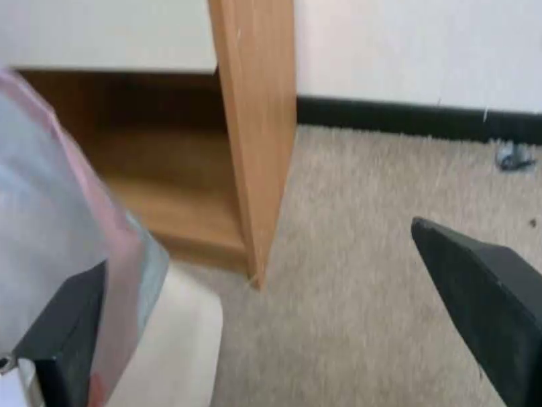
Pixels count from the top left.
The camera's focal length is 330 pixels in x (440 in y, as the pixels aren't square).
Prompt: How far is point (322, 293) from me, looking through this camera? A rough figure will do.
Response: 494 mm.

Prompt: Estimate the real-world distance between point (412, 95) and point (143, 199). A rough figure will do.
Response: 520 mm.

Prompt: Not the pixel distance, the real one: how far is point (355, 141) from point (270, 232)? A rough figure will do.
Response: 254 mm.

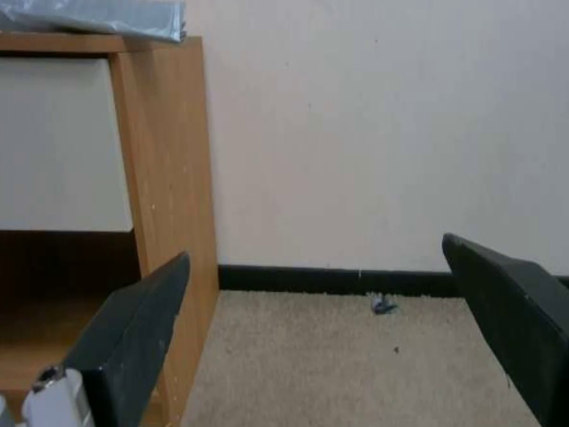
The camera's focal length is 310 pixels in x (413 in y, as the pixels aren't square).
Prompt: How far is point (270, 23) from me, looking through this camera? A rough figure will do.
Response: 660 mm.

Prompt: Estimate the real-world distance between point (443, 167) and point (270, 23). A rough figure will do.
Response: 478 mm.

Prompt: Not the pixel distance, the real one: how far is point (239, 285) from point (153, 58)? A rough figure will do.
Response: 458 mm.

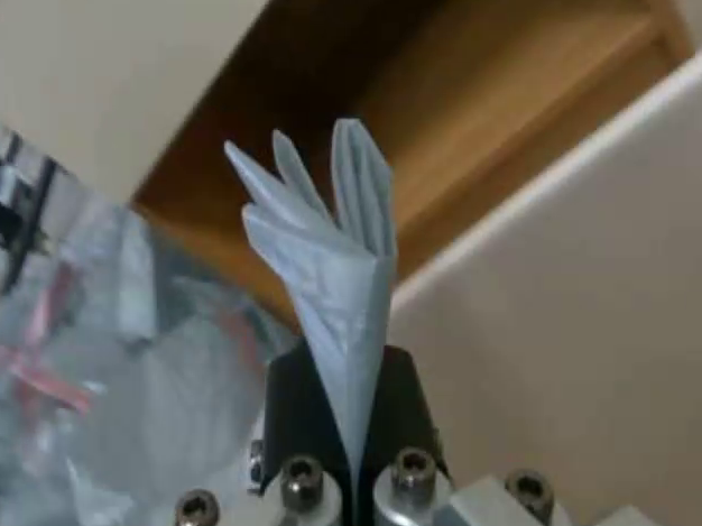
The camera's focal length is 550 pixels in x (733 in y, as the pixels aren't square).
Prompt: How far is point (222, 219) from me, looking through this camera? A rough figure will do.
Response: 580 mm.

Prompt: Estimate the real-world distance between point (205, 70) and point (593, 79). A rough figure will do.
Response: 301 mm.

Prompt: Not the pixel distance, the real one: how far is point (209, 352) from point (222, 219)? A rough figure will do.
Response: 109 mm.

